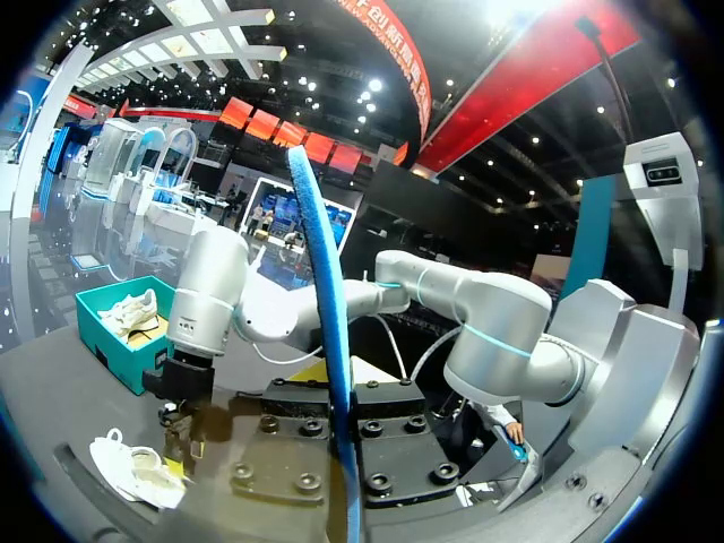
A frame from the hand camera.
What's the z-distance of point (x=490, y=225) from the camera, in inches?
93.6

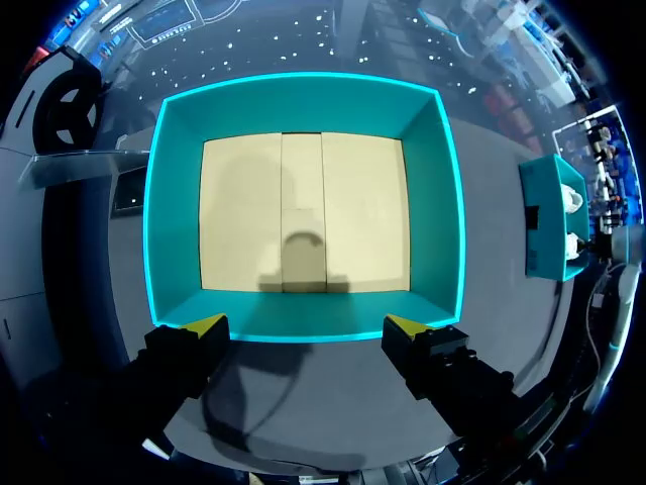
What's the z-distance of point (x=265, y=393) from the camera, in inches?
13.3

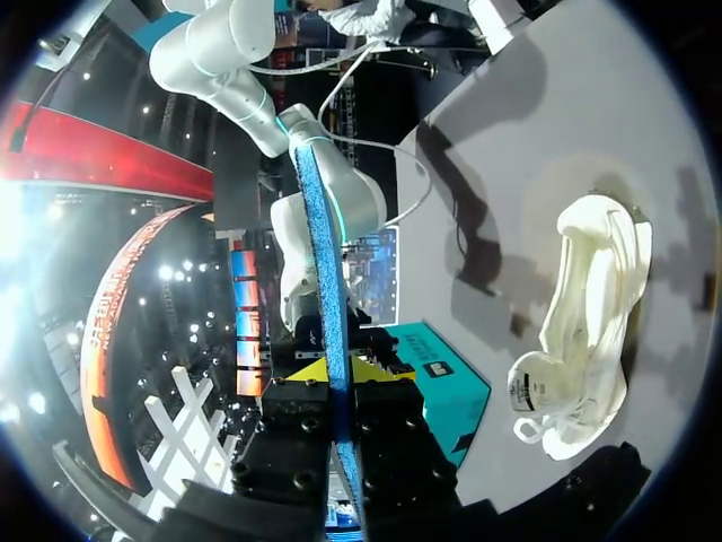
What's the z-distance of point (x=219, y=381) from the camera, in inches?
213.9

